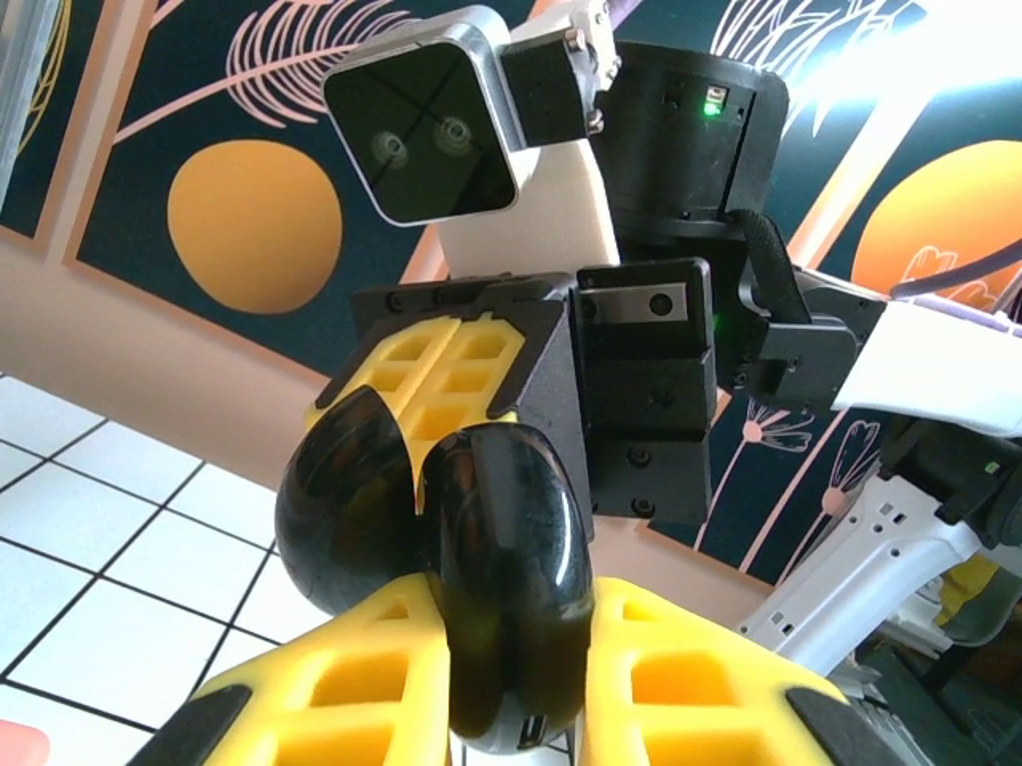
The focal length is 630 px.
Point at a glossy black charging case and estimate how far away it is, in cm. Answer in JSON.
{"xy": [503, 543], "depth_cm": 7.4}
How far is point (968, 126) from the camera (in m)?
0.64
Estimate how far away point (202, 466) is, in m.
0.63
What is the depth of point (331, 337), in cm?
67.9
